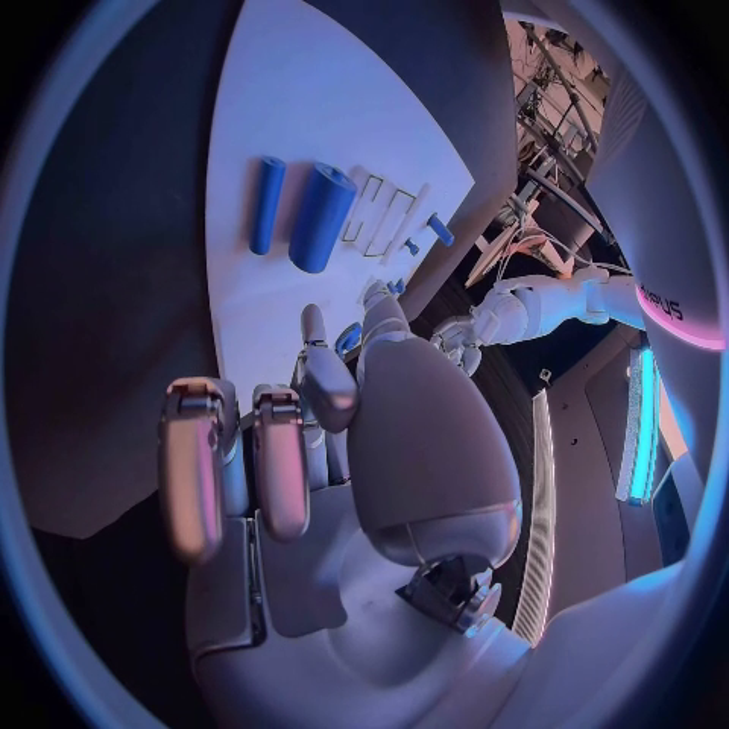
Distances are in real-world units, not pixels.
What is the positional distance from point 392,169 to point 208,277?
0.175 metres

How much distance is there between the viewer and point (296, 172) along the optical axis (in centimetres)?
10.9

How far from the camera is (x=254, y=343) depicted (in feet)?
0.694

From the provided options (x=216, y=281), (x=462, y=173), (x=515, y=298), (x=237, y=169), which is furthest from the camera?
(x=515, y=298)

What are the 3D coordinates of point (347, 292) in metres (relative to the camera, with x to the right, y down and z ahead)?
(-0.017, -0.081, 0.280)

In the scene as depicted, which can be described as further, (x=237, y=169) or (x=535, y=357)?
(x=535, y=357)

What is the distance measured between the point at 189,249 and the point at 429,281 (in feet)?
1.957

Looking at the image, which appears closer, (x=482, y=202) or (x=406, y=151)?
(x=406, y=151)

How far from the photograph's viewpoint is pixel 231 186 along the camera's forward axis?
8.7cm

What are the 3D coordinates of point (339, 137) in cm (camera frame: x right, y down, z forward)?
(-1.3, -12.4, 10.7)

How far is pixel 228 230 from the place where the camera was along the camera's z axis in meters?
0.105

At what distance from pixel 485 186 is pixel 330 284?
15.18 inches

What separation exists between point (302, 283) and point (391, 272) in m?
0.172

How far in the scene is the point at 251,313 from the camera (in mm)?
176

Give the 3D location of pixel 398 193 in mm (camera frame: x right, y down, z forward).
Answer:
(37, -128, 164)

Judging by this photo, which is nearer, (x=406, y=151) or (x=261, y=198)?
(x=261, y=198)

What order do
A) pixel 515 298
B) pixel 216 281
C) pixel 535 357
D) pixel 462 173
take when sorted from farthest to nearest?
pixel 535 357
pixel 515 298
pixel 462 173
pixel 216 281

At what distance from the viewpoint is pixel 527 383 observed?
7.292 feet

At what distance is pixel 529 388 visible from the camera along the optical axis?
87.53 inches

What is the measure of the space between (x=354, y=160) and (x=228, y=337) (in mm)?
168

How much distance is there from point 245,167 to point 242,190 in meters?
0.012

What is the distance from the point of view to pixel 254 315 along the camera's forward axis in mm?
181

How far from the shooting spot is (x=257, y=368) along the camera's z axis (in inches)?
9.97
